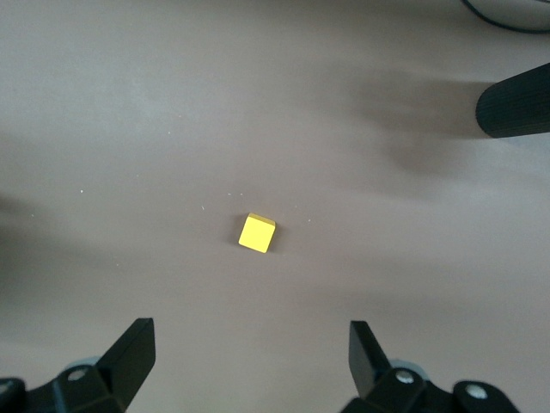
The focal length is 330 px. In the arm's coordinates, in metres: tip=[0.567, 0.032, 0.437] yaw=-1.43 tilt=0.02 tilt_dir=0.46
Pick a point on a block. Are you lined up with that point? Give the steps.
Block: at (258, 232)
Where the gripper would land: (270, 216)
Gap right in the image: about -0.020 m
Gap up in the image: about -0.021 m
Image right, in the arm's axes = (cos(yaw), sin(yaw)) = (cos(-1.43), sin(-1.43)) = (0.140, -0.990)
Image up, in the arm's axes = (-sin(yaw), cos(yaw)) = (0.990, 0.140)
Move = gap right * image right + gap up * image up = -0.020 * (0.140, -0.990) + (-0.021) * (0.990, 0.140) = (-0.024, 0.017) m
Target = tip + move = (0.567, 0.032) + (-0.024, 0.017) = (0.543, 0.049) m
Length of the move = sqrt((-0.024)^2 + 0.017^2) = 0.029 m
Lined up (within 0.02 m)? 0.029 >= 0.02, so no
